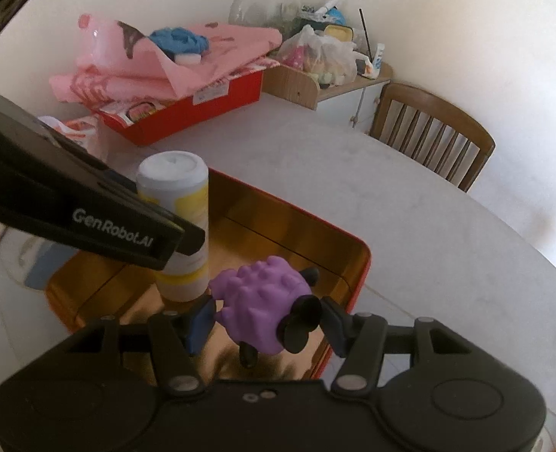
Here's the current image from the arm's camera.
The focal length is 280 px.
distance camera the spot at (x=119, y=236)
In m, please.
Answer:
0.079 metres from the camera.
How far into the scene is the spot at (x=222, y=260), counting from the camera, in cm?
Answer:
Close to 26.1 centimetres.
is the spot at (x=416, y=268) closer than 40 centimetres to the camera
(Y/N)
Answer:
Y
